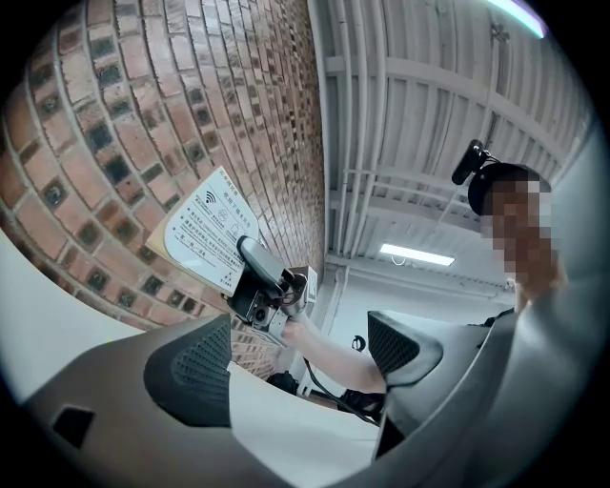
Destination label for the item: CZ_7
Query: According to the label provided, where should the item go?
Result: The item should go to CZ_7.
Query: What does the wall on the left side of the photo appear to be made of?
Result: Brick
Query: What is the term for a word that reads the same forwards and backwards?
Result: A palindrome
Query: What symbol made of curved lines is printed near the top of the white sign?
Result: A wireless signal symbol is printed there.
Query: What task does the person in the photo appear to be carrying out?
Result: Handling a hand-held gripper device
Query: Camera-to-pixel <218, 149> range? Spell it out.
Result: Thirty-five centimetres
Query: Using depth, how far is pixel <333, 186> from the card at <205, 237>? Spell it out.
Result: Two hundred twenty-eight centimetres
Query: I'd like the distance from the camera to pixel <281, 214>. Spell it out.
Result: Eighty centimetres
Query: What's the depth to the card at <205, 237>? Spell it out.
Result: Fourteen centimetres
